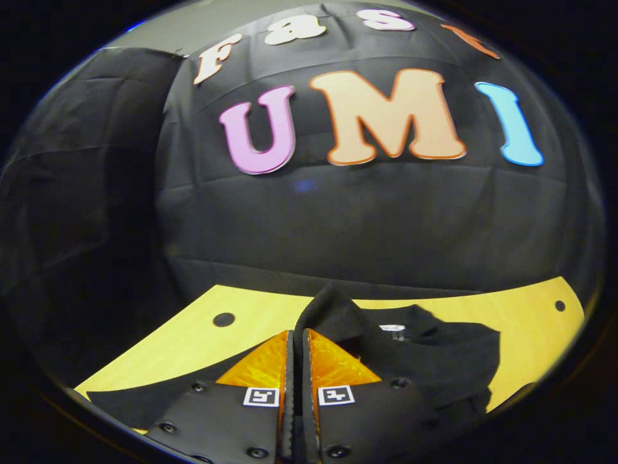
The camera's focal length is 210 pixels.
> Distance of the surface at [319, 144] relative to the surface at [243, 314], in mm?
490 millimeters
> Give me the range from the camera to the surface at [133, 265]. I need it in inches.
I'd say 25.4 inches.
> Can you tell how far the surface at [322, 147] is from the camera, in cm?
It's about 50.8 centimeters away.
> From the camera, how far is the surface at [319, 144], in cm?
Somewhere near 50.8 centimeters.
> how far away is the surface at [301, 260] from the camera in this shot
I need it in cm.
The depth is 61.4 centimeters.
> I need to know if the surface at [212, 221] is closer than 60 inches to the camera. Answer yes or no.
yes
